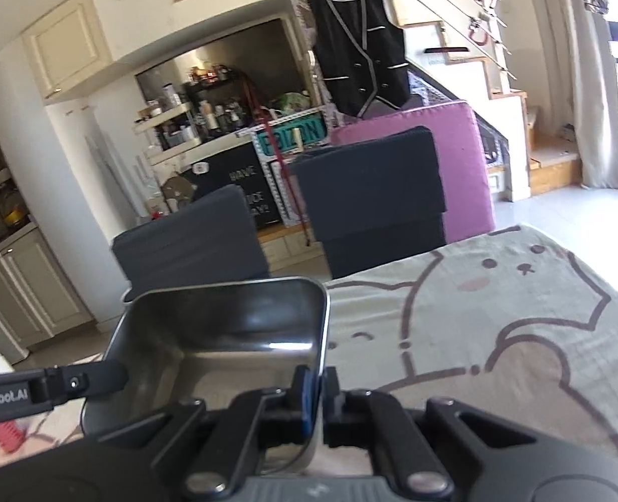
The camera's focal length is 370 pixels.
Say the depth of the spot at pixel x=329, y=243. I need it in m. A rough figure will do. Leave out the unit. 1.0
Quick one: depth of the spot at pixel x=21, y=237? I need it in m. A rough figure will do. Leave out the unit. 2.0
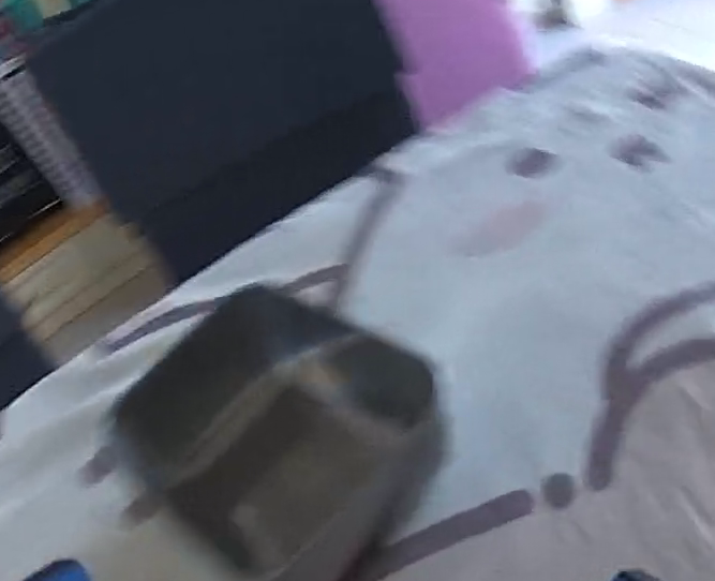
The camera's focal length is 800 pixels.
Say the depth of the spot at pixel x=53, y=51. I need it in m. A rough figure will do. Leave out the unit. 0.7
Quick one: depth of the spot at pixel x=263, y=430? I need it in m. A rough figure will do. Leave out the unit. 0.3
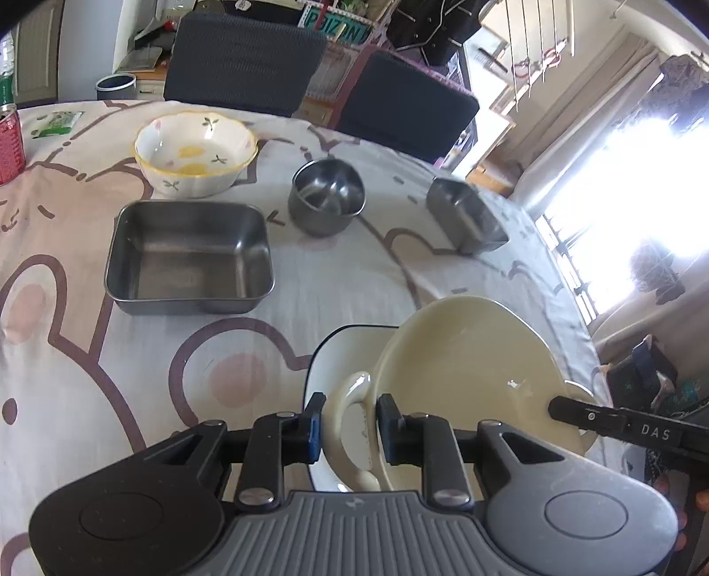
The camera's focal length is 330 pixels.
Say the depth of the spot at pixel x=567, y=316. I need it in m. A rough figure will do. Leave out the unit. 0.5
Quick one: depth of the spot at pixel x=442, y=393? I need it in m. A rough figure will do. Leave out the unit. 0.2
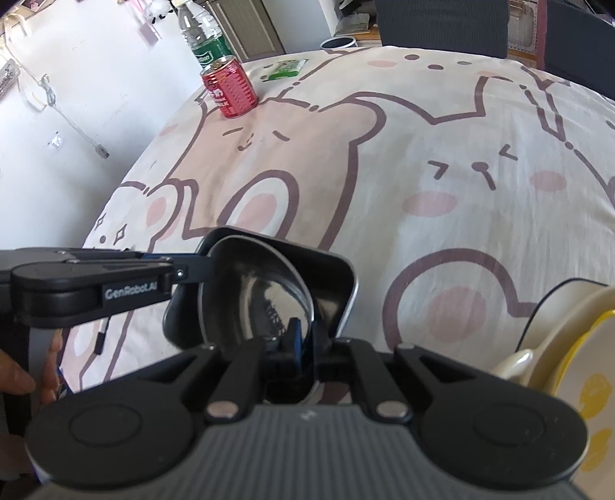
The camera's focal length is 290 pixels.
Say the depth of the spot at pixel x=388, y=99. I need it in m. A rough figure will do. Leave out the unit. 0.3
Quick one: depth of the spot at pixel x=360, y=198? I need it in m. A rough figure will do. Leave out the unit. 0.3
